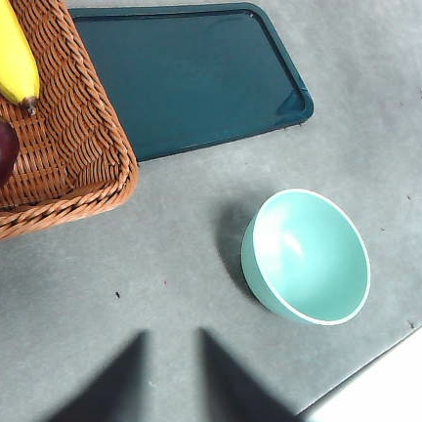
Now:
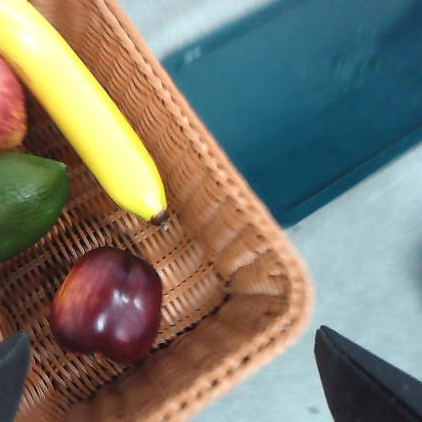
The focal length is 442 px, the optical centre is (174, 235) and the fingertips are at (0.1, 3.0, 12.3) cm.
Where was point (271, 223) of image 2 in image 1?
[120, 125]
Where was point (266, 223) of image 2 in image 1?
[116, 123]
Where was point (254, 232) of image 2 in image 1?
[106, 128]
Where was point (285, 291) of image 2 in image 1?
[118, 174]
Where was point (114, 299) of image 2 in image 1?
out of view
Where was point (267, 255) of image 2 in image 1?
[111, 148]
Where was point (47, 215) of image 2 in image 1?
out of view
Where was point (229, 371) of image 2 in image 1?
[56, 210]
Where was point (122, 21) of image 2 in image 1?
out of view
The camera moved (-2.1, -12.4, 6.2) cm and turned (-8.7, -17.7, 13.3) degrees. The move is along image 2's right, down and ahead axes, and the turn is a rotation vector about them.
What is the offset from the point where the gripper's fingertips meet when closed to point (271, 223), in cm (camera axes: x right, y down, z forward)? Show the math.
Match in image 1: (120, 125)
Lens distortion: small
Without the rotation = (120, 125) rotated by (8.7, 17.7, -13.3) degrees = (224, 51)
Disparity in y = 51 - 223 = -172 px
Pixels from centre = 51 - 235 = -184 px
Depth = (focal length · move down - pixels from centre · move ahead) / disparity = (442 · (-12.4) - (-184) · 6.2) / (-172) = (-5480.8 - (-1140.8)) / (-172) = -4340 / (-172) = 25.2 cm
Right of the camera = (x - centre x) · depth / focal length = (271 - 174) · 25.2 / 442 = 5.5 cm
Down from the camera = (y - centre y) · depth / focal length = (223 - 235) · 25.2 / 442 = -0.7 cm
Offset = (right, down, depth) - fingertips = (5.5, -0.7, 25.2) - (0.1, 3.0, 12.3) = (5.4, -3.7, 12.9) cm
Between the fingers? no
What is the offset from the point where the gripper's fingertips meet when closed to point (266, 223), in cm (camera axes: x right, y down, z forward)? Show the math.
Match in image 1: (116, 123)
Lens distortion: small
Without the rotation = (116, 123) rotated by (8.7, 17.7, -13.3) degrees = (219, 50)
Disparity in y = 50 - 223 = -173 px
Pixels from centre = 50 - 235 = -185 px
Depth = (focal length · move down - pixels from centre · move ahead) / disparity = (442 · (-12.4) - (-185) · 6.2) / (-173) = (-5480.8 - (-1147)) / (-173) = -4333.8 / (-173) = 25.1 cm
Right of the camera = (x - centre x) · depth / focal length = (266 - 174) · 25.1 / 442 = 5.2 cm
Down from the camera = (y - centre y) · depth / focal length = (223 - 235) · 25.1 / 442 = -0.7 cm
Offset = (right, down, depth) - fingertips = (5.2, -0.7, 25.1) - (0.1, 3.0, 12.3) = (5.1, -3.7, 12.8) cm
Between the fingers? no
